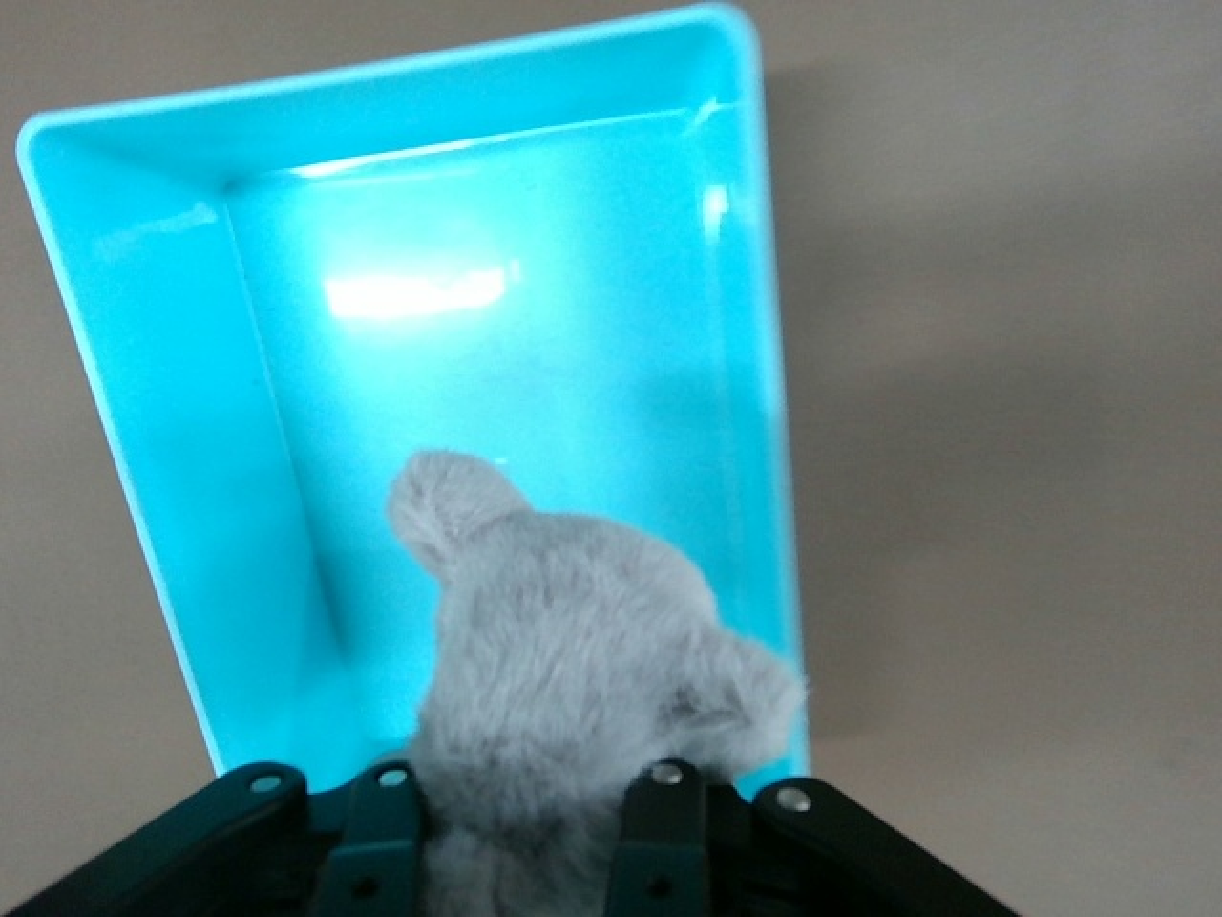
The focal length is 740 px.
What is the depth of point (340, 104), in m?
0.258
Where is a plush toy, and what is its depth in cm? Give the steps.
Pixel: (592, 667)
Opposite edges: (431, 690), (779, 662)
Span in pixels = sqrt((779 - 431)^2 + (690 - 662)^2) = 349 px
Real span: about 6.0 cm
Distance from the camera = focal length * real span / span in pixels = 740 * 6.0 / 349 = 12.7 cm
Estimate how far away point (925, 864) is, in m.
0.097
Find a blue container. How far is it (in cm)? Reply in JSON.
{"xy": [489, 249], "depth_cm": 34.3}
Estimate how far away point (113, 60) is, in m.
0.328
